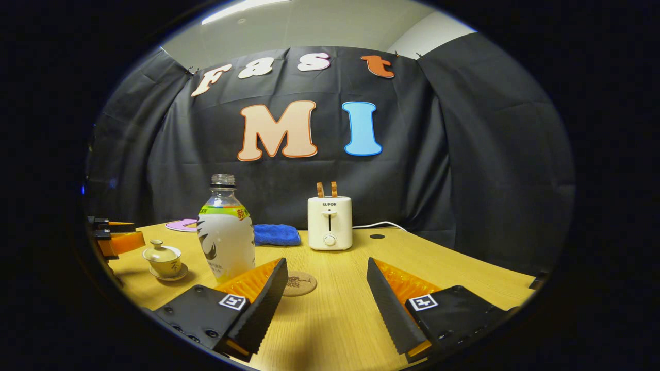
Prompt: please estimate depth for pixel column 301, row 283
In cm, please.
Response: 26.9 centimetres

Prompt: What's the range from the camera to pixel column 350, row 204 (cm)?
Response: 48.8 centimetres

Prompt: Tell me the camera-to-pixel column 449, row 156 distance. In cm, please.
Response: 73.0 centimetres

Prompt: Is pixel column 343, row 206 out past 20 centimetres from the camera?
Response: Yep

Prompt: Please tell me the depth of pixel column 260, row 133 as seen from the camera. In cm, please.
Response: 69.8 centimetres

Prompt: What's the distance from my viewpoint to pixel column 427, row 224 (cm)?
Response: 74.9 centimetres

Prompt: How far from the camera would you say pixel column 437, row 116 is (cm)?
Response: 72.7 centimetres

